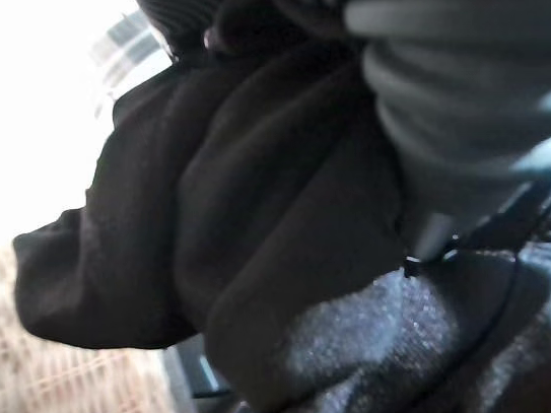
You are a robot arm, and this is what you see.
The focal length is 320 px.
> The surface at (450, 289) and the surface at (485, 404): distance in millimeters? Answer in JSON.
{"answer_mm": 29}
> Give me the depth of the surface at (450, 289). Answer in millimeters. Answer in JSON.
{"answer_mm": 79}
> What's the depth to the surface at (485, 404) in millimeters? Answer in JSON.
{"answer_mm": 77}
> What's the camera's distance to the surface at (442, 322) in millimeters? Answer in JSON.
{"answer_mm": 75}
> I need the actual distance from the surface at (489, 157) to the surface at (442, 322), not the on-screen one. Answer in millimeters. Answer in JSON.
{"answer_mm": 40}
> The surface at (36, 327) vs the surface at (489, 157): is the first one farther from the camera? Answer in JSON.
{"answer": true}
